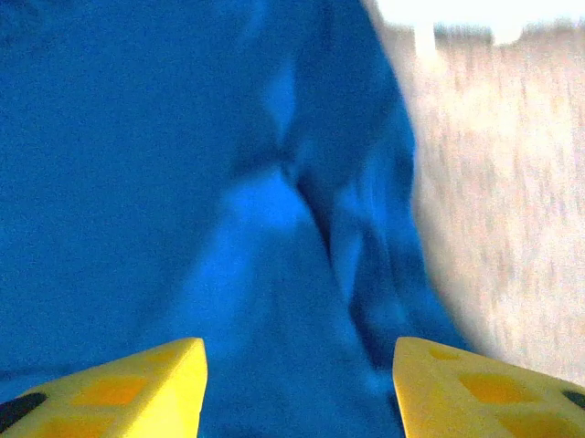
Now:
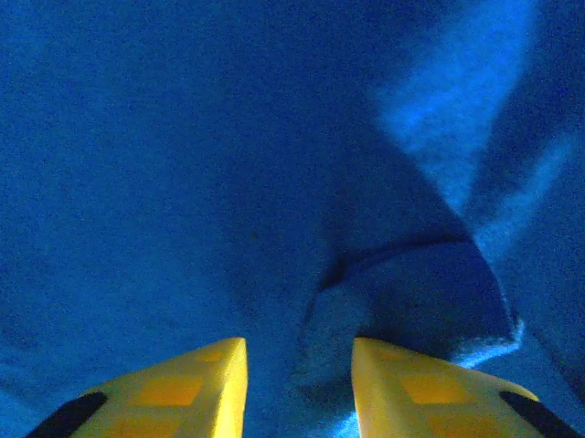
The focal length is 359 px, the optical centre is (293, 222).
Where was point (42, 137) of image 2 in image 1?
[174, 240]
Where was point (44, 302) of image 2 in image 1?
[140, 316]
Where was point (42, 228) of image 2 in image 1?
[157, 278]
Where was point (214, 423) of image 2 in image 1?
on the gripper
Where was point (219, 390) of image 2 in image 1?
on the gripper
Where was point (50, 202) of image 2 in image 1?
[166, 267]
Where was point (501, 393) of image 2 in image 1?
on the gripper
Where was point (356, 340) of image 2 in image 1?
on the gripper
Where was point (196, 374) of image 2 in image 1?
on the gripper
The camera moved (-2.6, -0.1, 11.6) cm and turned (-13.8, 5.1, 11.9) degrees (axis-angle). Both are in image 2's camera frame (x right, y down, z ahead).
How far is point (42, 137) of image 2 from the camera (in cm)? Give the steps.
Same point in image 1: (174, 240)
Lens distortion: small
Corrected for the turn = (174, 240) rotated by (13.8, -5.1, -11.9) degrees = (134, 181)
Shift in x = 134 - 42 = 92 px
Pixels from centre = 134 - 293 = -159 px
Depth = (focal length · move right - pixels from centre · move ahead) / shift = (359 · (-2.6) - (-159) · 11.6) / 92 = (-933.4 - (-1844.4)) / 92 = 911 / 92 = 9.9 cm
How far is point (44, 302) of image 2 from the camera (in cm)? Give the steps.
Same point in image 1: (140, 316)
Lens distortion: small
Corrected for the turn = (140, 316) rotated by (13.8, -5.1, -11.9) degrees = (123, 262)
Shift in x = 123 - 44 = 79 px
Pixels from centre = 123 - 293 = -170 px
Depth = (focal length · move right - pixels from centre · move ahead) / shift = (359 · (-2.6) - (-170) · 11.6) / 79 = (-933.4 - (-1972)) / 79 = 1038.6 / 79 = 13.1 cm
